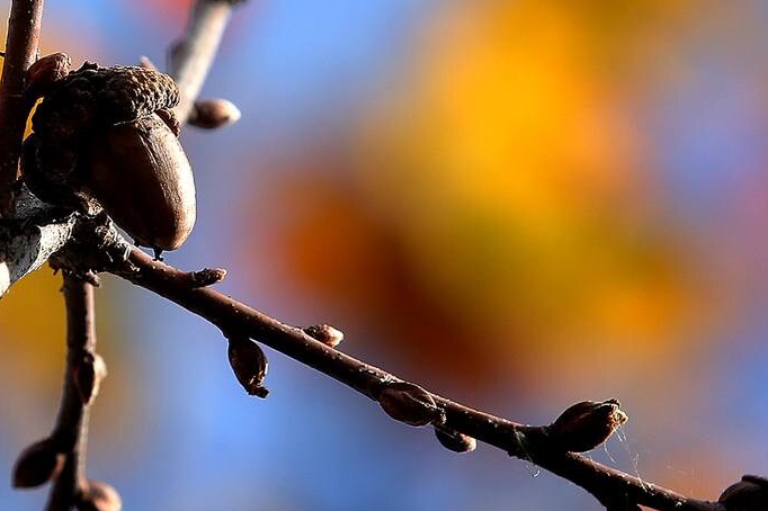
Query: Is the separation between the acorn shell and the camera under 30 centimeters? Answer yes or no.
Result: yes
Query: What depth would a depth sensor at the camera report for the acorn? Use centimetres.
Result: 14.3
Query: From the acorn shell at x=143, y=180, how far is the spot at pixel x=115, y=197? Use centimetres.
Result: 0.3
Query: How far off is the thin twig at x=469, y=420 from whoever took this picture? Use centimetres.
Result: 14.1
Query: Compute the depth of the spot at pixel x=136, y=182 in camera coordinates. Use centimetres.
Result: 14.3
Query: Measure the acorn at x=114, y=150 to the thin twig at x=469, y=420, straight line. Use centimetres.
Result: 3.8
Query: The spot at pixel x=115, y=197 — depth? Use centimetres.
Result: 14.3
